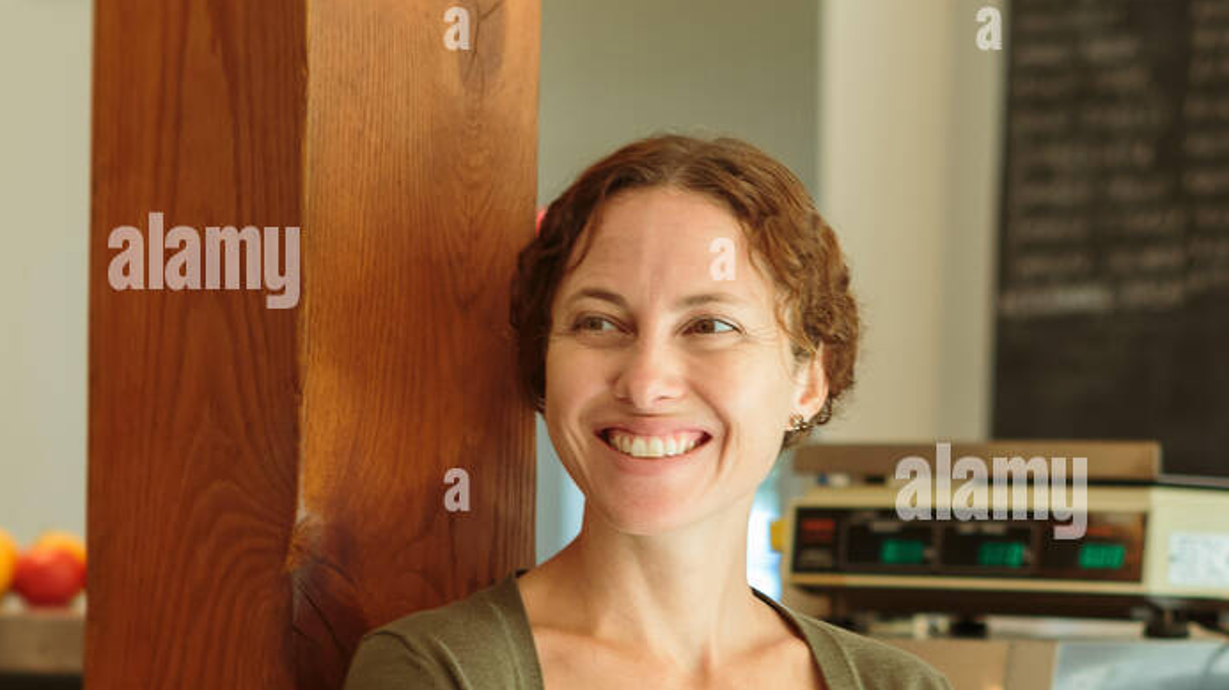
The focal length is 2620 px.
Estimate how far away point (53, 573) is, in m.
3.832
